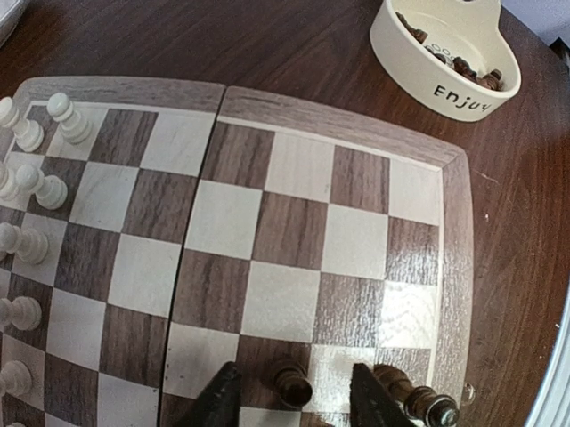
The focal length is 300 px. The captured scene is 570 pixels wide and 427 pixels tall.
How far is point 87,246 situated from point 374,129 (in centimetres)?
15.0

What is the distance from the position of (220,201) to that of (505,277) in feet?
0.615

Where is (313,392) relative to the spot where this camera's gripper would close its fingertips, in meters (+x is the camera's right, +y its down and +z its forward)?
(0.008, 0.018, 0.018)

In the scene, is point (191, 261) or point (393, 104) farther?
point (393, 104)

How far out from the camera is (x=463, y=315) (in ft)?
0.429

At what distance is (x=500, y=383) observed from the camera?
0.149 metres

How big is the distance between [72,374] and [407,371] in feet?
0.494

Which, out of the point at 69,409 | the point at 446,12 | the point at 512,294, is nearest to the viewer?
the point at 69,409

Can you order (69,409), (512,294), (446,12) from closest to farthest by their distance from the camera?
(69,409), (512,294), (446,12)

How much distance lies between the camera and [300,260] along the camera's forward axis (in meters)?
0.124

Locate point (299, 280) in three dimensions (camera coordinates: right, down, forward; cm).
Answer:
(0.3, 2.4, 12.2)

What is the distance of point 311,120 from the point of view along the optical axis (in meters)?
0.142

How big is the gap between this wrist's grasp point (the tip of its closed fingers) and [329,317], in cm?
3.3

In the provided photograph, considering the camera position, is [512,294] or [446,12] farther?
[446,12]

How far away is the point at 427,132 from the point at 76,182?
212 millimetres

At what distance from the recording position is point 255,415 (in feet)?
0.343

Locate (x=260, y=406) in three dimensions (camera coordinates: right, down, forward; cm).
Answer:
(-1.3, 7.5, 10.6)

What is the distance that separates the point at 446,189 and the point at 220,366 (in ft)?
0.460

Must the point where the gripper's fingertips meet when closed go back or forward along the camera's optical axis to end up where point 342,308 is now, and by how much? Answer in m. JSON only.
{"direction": "forward", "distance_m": 0.029}

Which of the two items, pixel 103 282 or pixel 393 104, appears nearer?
pixel 103 282

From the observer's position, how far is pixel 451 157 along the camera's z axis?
0.153 metres

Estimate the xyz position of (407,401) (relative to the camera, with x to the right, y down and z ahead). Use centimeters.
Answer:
(4.0, 6.4, 8.8)

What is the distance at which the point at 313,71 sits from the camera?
18.2 cm

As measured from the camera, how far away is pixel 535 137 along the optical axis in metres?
0.214

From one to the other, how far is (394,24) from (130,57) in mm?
181

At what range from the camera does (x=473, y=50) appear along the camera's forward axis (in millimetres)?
215

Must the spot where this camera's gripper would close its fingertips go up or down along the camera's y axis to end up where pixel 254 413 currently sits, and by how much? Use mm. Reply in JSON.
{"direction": "down", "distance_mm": 25}
